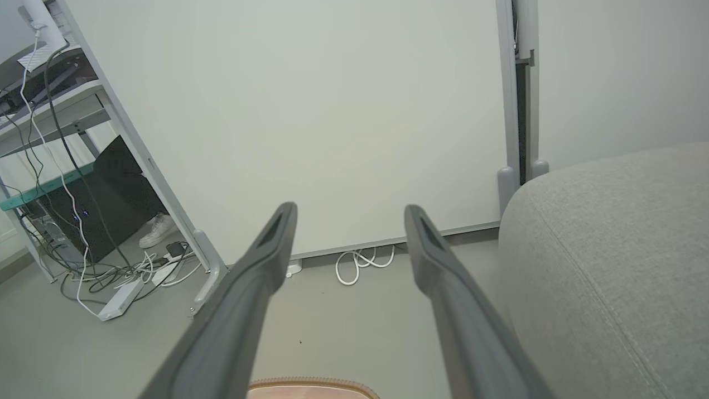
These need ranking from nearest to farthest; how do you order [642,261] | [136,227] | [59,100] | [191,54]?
[642,261] → [191,54] → [59,100] → [136,227]

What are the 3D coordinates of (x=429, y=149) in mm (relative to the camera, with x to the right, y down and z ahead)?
(187, -126, 691)

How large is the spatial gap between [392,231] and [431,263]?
752 mm

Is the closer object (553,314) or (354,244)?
(553,314)

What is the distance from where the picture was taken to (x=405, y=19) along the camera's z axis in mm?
562

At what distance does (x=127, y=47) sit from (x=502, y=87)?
0.905 metres

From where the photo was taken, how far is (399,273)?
31.96 inches

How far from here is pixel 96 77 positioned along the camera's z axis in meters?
0.814

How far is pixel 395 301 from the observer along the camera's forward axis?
2.390ft

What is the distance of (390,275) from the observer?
0.817 m

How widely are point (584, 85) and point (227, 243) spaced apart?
3.528 ft

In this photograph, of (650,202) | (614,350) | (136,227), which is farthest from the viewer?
(136,227)

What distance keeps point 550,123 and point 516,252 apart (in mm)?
411

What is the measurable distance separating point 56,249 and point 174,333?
1.197m

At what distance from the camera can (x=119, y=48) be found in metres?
0.648

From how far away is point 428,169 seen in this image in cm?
71.8

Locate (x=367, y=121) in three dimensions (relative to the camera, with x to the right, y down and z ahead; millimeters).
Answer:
(31, -192, 673)

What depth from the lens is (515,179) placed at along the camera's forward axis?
70.7 centimetres

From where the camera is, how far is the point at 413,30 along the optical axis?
1.870 feet

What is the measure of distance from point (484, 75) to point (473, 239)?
47.9cm

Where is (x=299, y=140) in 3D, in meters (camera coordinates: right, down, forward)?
(-0.146, -0.155, 0.717)

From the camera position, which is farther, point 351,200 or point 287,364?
point 351,200
